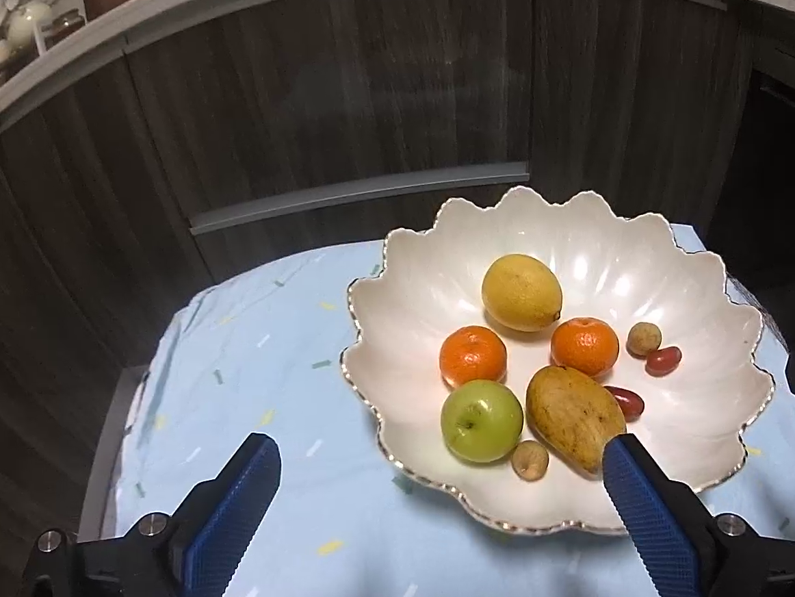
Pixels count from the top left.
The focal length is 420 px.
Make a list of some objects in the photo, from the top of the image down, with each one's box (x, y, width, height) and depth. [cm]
1. white scalloped bowl: [341, 187, 433, 348], 33.1 cm
2. yellow lemon: [482, 254, 80, 78], 28.5 cm
3. brown potato: [626, 322, 36, 37], 28.1 cm
4. red date: [645, 346, 37, 31], 27.5 cm
5. brown potato: [525, 366, 100, 111], 22.9 cm
6. green apple: [441, 380, 82, 83], 22.5 cm
7. red date: [605, 386, 39, 36], 25.1 cm

